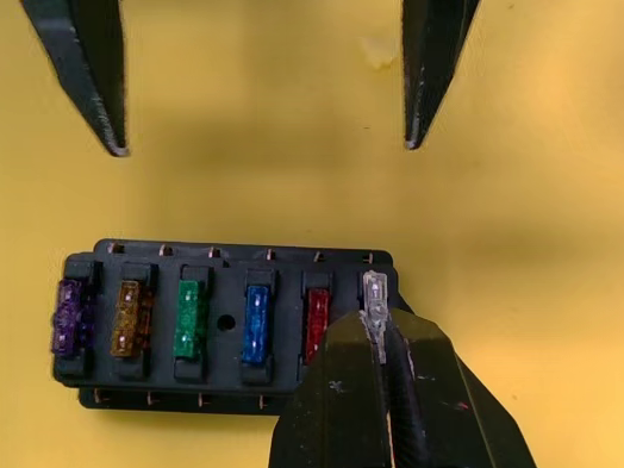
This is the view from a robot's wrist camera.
[request] Camera-to-blue fuse at x=257, y=294 range?
Options: 0.207 metres | 0.354 metres | 0.121 metres | 0.605 metres
[reply] 0.121 metres
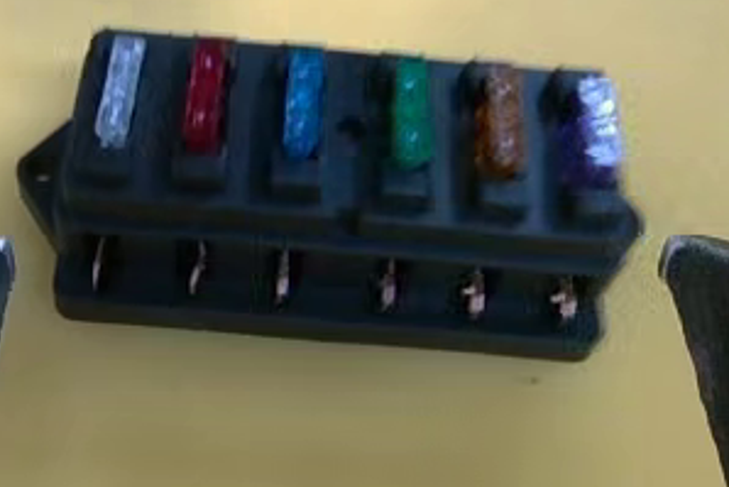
[request] Camera-to-red fuse at x=209, y=67 range?
Options: 0.157 metres | 0.073 metres
[reply] 0.157 metres
